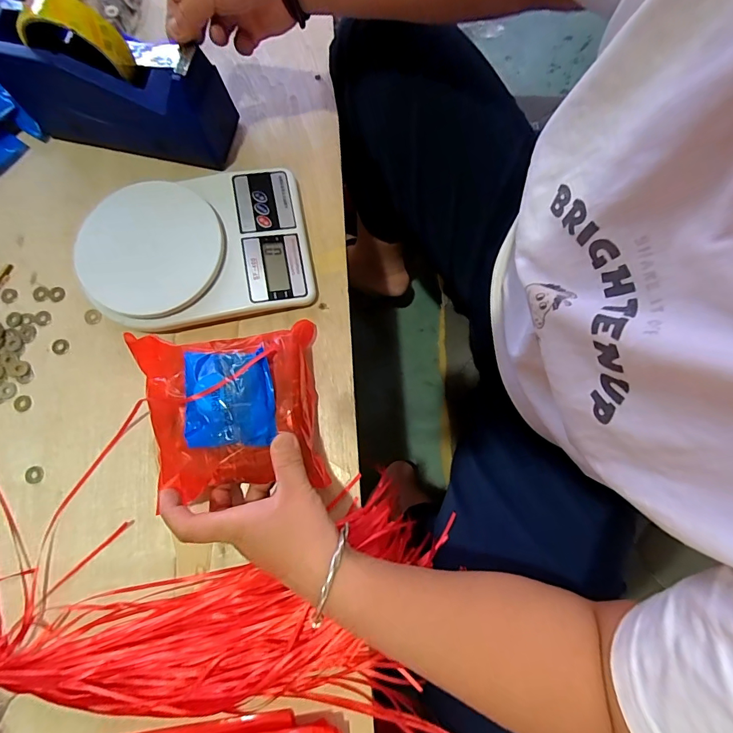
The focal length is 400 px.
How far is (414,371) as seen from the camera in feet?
2.61

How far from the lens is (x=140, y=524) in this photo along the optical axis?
35.9 cm

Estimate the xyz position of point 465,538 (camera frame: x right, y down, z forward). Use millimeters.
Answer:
(93, 161, 376)

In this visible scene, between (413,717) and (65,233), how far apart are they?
554 millimetres

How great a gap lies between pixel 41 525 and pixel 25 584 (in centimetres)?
4.8

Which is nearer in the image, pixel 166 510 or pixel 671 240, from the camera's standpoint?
pixel 671 240

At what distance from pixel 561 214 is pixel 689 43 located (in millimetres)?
95

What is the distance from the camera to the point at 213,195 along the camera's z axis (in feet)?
1.31

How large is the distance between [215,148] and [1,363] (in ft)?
0.97

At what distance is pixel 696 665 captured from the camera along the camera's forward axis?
0.645 feet

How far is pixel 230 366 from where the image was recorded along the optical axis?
0.32m

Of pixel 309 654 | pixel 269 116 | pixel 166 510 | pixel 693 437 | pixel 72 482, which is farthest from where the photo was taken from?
pixel 269 116

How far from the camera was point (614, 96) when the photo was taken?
8.52 inches

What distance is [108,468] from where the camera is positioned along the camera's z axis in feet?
1.21

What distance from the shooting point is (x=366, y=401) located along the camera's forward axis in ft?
2.55

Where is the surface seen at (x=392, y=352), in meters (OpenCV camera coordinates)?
(0.053, -0.029, 0.819)

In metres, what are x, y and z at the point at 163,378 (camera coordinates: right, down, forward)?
(-0.169, 0.010, 0.334)

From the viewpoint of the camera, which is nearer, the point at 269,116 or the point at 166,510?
the point at 166,510

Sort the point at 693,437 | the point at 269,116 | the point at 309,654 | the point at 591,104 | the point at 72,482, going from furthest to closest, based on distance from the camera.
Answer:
the point at 269,116, the point at 72,482, the point at 309,654, the point at 591,104, the point at 693,437

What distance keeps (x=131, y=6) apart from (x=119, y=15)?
20 millimetres

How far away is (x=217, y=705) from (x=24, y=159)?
0.56m

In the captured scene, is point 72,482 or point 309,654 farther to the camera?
point 72,482

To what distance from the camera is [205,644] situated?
0.33 metres
